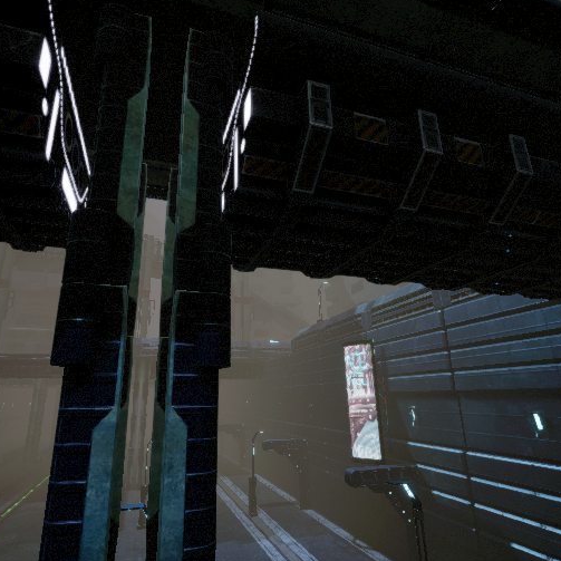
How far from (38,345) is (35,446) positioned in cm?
1473

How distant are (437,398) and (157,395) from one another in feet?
50.0

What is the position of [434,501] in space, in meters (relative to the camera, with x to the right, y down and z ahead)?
(6.80, 9.89, 16.05)

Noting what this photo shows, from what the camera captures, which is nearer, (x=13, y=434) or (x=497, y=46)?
(x=497, y=46)

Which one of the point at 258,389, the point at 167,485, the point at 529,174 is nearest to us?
the point at 167,485

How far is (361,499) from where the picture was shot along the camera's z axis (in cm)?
2082

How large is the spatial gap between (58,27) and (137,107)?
1627 millimetres

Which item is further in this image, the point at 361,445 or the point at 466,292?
the point at 361,445

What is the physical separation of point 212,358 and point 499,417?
14.9m

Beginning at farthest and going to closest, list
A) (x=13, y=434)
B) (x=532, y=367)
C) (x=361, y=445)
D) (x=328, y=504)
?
(x=13, y=434) > (x=328, y=504) > (x=361, y=445) > (x=532, y=367)

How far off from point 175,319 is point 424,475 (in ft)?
59.0

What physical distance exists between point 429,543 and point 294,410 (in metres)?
15.8

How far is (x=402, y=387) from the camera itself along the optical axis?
61.3 feet

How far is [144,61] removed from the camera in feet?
11.9

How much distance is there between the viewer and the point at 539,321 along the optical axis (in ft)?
42.2

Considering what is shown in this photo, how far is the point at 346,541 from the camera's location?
67.4ft

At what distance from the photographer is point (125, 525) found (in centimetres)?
2234

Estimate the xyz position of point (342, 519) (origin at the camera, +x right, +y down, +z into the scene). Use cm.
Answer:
(396, 1546, 2273)

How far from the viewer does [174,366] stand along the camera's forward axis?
283cm

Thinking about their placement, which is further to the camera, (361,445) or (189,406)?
(361,445)

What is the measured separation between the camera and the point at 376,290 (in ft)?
149

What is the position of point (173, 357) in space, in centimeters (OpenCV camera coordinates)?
(-89, 64, 284)

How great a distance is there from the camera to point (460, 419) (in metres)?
15.6
